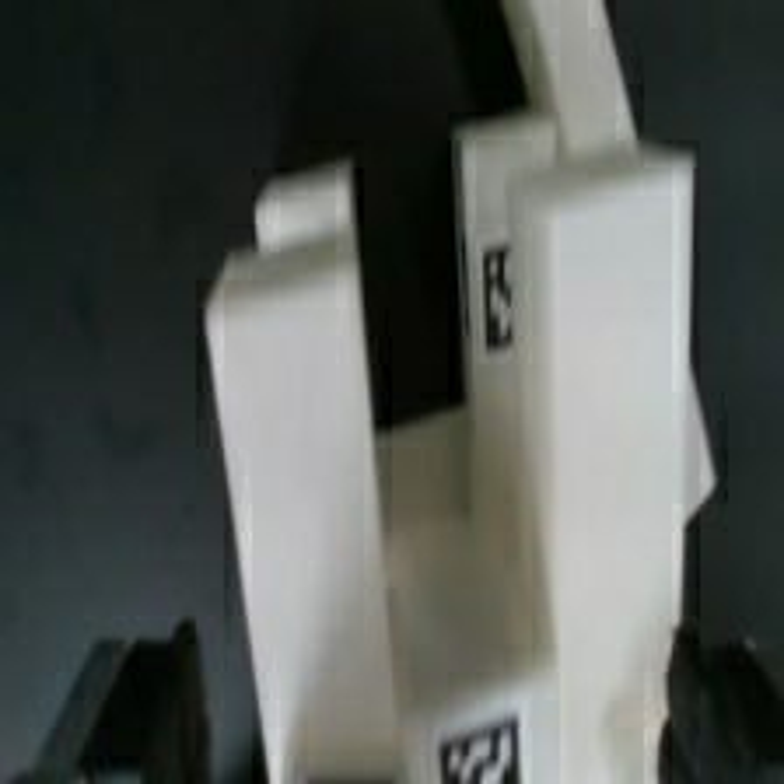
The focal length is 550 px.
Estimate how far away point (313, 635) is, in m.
0.125
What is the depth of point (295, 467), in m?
0.120
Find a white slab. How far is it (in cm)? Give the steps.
Pixel: (285, 330)
Edge pixels: (234, 506), (377, 493)
Size in the image = √((377 - 234)² + (506 - 493)²) = 144 px
Real size ≈ 3.1 cm
Depth = focal length × real size / size in the image = 550 × 3.1 / 144 = 11.8 cm
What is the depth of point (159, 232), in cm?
20.1
